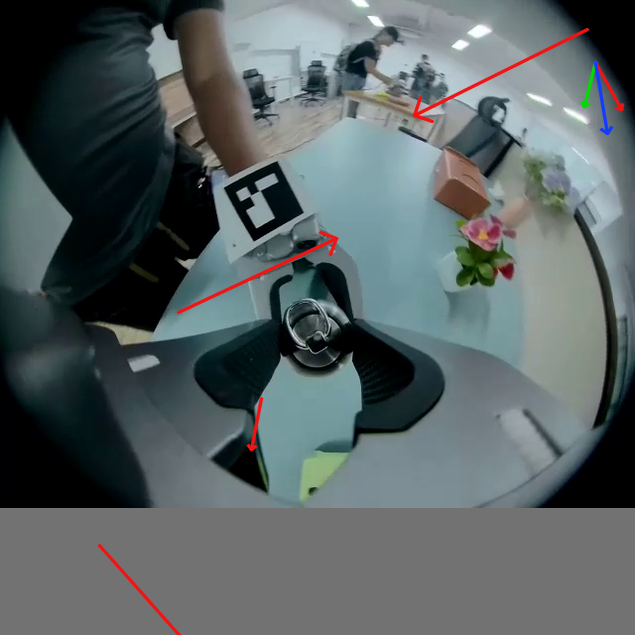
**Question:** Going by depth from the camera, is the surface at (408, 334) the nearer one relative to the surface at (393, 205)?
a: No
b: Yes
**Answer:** b: Yes

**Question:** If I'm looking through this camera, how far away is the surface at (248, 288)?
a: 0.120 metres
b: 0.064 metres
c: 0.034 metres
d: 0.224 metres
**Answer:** d: 0.224 metres

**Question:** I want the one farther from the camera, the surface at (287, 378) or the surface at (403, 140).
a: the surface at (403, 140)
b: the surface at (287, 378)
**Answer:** a: the surface at (403, 140)

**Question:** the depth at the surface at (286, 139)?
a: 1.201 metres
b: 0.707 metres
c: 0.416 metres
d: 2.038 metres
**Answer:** d: 2.038 metres

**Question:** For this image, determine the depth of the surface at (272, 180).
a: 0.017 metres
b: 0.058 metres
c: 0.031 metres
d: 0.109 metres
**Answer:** d: 0.109 metres

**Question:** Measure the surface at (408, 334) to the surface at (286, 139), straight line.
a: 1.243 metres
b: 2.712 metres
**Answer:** b: 2.712 metres

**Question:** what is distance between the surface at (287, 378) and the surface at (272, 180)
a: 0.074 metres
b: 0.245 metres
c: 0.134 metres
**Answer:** b: 0.245 metres

